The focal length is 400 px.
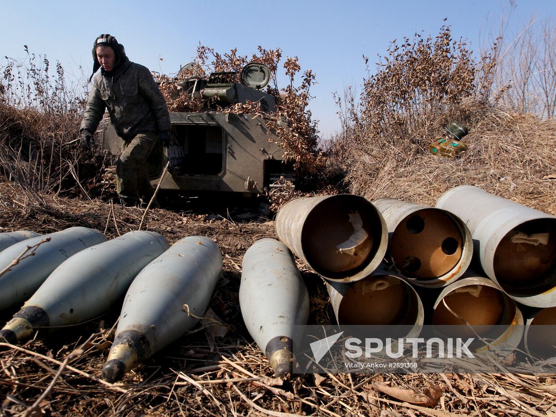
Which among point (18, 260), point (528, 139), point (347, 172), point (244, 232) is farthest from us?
point (347, 172)

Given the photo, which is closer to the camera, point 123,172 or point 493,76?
point 123,172

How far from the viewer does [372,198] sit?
6076mm

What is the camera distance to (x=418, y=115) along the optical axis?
7.87 metres

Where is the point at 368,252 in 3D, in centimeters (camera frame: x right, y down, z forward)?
(52, 26, 233)

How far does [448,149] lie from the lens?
21.9ft

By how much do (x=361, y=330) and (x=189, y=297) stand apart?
107 cm

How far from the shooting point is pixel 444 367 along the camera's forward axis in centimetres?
218

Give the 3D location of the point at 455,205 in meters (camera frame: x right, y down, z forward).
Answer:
(1.23, -0.02, 2.78)

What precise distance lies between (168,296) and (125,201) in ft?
12.3

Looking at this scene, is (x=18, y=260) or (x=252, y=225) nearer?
(x=18, y=260)

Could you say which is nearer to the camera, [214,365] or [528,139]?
[214,365]

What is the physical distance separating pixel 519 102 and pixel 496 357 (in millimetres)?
7546

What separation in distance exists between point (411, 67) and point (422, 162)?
2.28m

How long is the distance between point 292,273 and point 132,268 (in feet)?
3.35

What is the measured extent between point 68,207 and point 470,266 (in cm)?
419

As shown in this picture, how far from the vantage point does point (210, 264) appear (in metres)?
2.64

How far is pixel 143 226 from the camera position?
460cm

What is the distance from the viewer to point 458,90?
24.8 feet

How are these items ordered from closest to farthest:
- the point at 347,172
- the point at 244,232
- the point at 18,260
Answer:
1. the point at 18,260
2. the point at 244,232
3. the point at 347,172

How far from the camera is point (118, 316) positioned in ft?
7.96

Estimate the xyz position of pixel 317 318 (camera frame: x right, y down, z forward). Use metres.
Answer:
(0.25, 0.71, 2.59)

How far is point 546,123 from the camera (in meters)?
6.57
